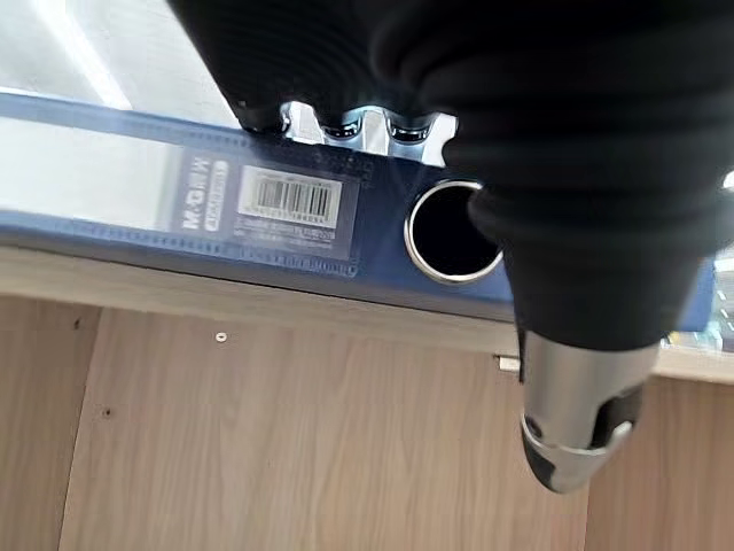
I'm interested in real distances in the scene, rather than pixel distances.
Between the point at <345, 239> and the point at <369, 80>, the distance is 53 millimeters.
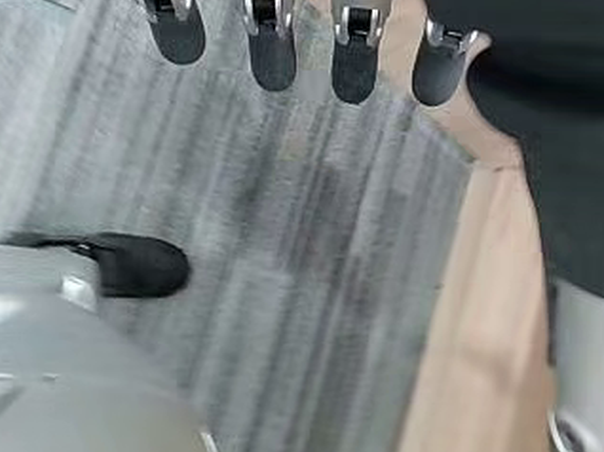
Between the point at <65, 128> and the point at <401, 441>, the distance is 528 millimeters.
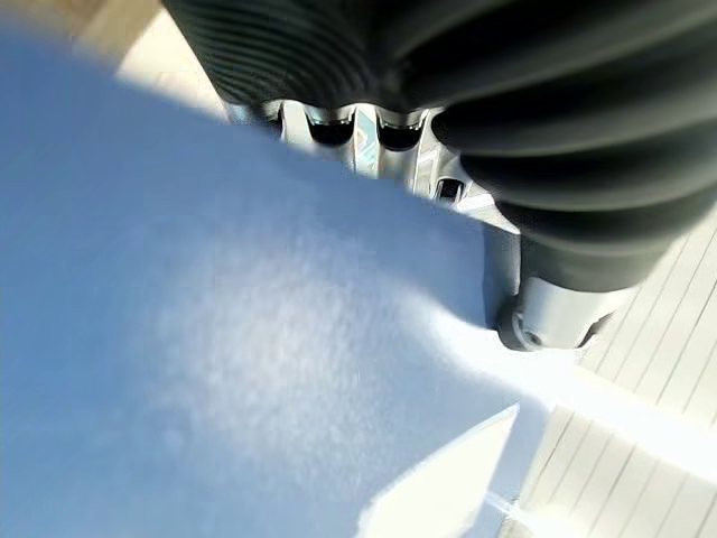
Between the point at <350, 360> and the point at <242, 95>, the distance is 70 millimeters.
